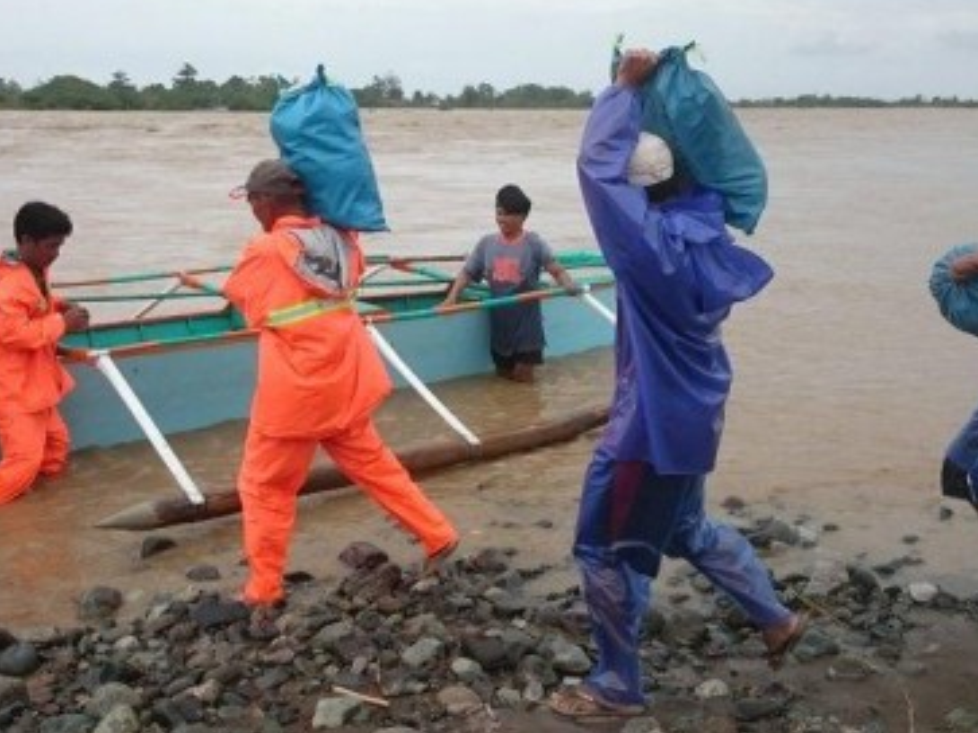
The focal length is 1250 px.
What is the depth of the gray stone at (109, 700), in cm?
397.5
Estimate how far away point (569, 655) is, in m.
4.152
